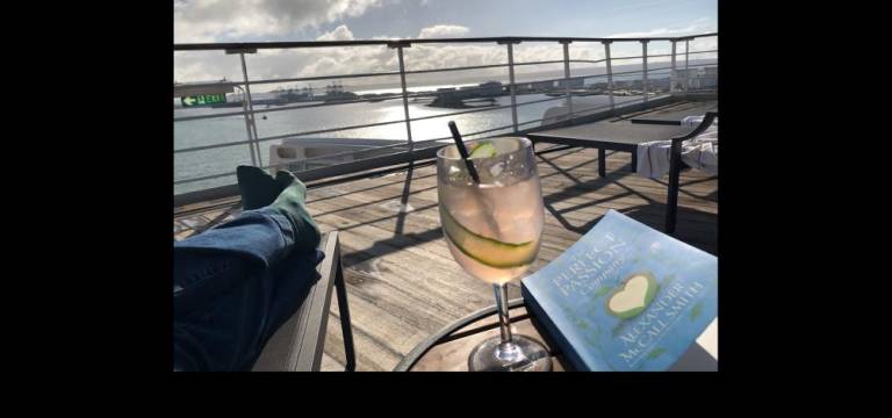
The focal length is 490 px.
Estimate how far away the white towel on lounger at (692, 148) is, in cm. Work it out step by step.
Edges: (636, 147), (717, 147)
Actual size ~ 37.9 cm
Apparent size = 717 - 636 = 81 px
Depth = focal length * actual size / apparent size = 490 * 37.9 / 81 = 229.3 cm
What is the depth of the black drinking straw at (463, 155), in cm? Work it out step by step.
Edges: (450, 120), (477, 183)
Actual size ~ 7.7 cm
Apparent size = sqrt((477 - 450)**2 + (183 - 120)**2) = 69 px
Depth = focal length * actual size / apparent size = 490 * 7.7 / 69 = 54.7 cm
